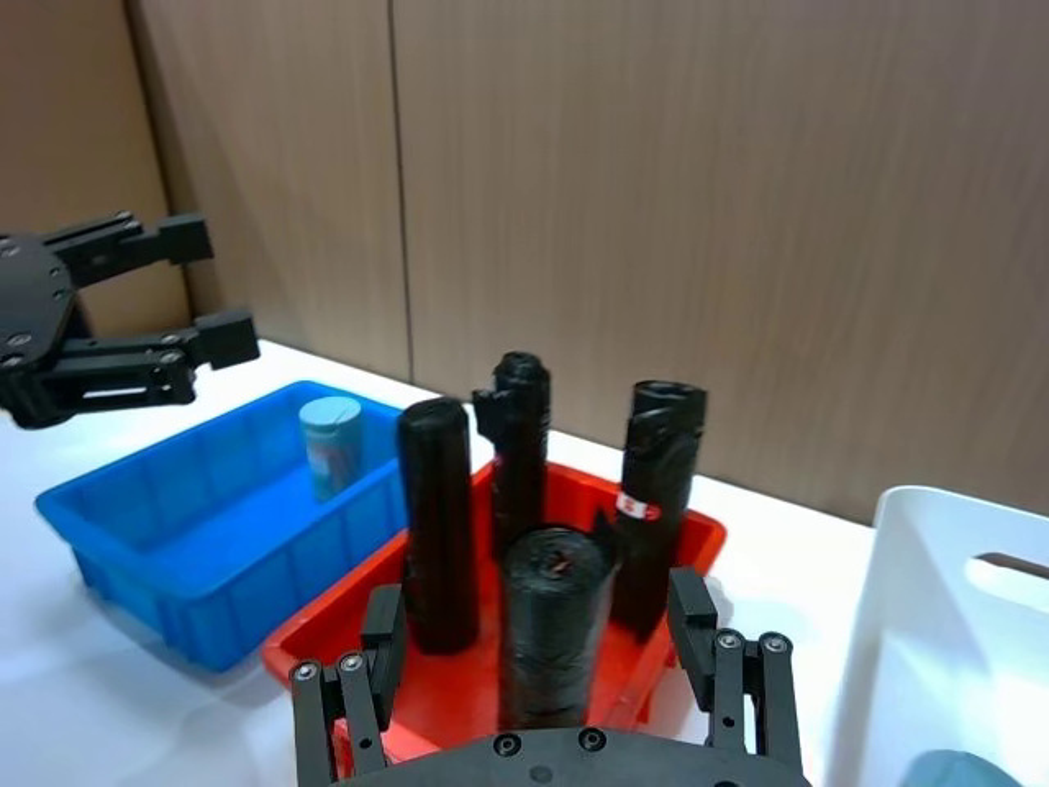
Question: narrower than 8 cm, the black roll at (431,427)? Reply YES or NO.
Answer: YES

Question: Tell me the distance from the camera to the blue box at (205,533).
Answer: 50.2 cm

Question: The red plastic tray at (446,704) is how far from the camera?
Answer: 37.4 cm

